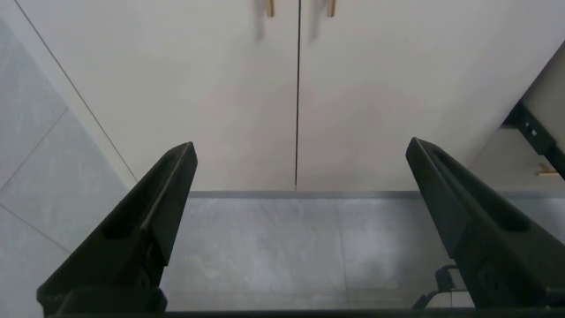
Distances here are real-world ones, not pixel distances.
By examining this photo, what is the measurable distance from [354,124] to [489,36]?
23.9 cm

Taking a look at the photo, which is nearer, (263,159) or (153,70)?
(153,70)

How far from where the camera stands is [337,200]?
80.2 cm

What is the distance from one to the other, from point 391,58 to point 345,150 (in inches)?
8.29

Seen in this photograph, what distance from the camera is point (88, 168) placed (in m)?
0.57

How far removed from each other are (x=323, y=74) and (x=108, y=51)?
32.7 cm

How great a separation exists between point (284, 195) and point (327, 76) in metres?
0.41

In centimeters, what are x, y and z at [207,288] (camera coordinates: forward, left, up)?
(64.7, 16.4, -28.7)

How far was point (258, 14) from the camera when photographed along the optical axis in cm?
38.7

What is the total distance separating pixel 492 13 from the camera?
1.273 feet

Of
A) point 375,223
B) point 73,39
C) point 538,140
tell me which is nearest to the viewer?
point 73,39

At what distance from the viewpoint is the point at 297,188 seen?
69.5 cm

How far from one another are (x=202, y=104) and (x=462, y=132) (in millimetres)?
500

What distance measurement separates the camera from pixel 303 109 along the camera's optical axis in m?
0.51

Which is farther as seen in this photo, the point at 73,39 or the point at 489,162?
the point at 489,162

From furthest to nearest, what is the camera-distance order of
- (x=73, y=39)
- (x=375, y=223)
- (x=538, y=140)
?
(x=375, y=223) → (x=538, y=140) → (x=73, y=39)

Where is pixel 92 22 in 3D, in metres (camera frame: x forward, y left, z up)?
(0.392, 0.256, 0.190)

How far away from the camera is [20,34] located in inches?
15.97

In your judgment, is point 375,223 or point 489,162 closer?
point 489,162

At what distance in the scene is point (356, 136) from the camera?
22.28 inches

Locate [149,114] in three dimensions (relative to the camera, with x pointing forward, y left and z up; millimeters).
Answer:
(514, 232, 84)

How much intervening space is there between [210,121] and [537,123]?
0.57 meters

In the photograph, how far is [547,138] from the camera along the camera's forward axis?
468mm
